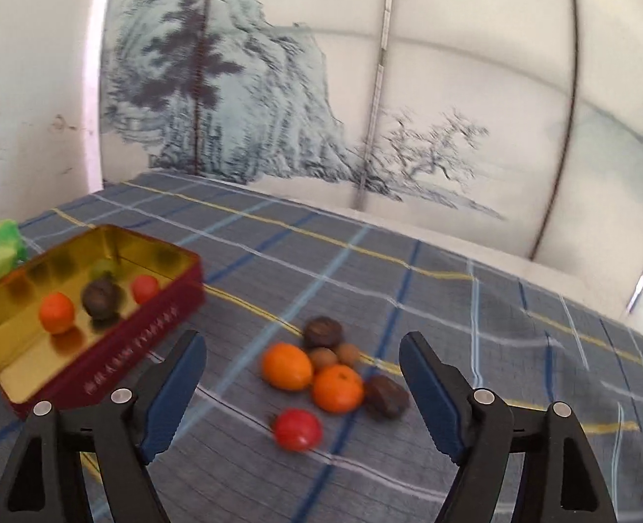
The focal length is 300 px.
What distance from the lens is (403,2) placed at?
0.511m

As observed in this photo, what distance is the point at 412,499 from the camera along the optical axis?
15.2 centimetres

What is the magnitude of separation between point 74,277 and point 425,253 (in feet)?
1.713

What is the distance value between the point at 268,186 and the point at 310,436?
72.4cm

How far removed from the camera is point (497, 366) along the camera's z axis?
0.912 ft

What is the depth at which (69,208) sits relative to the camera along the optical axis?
17.68 inches

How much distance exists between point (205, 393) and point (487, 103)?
2.488 ft

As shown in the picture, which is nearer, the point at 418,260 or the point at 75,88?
the point at 418,260

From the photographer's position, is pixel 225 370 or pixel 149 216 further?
pixel 149 216

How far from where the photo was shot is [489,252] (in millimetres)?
571

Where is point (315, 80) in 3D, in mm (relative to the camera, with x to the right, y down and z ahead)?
(-8, -445, 653)

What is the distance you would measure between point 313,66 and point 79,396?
77.3 cm

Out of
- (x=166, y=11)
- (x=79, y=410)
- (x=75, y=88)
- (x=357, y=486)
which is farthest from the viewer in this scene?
(x=75, y=88)

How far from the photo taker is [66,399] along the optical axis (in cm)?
13.4

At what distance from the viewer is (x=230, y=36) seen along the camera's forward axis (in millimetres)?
618

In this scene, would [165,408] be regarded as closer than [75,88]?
Yes

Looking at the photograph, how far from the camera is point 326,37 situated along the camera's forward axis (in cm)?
59.3

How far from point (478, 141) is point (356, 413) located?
0.655 meters

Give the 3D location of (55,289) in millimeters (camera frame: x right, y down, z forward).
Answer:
(-313, 36, 254)

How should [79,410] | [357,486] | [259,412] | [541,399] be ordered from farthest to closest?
[541,399] → [259,412] → [357,486] → [79,410]

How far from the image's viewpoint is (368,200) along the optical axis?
2.501 feet

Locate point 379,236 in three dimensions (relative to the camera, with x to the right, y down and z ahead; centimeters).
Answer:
(10.3, -4.4, 53.4)

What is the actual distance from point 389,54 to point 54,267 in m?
0.770
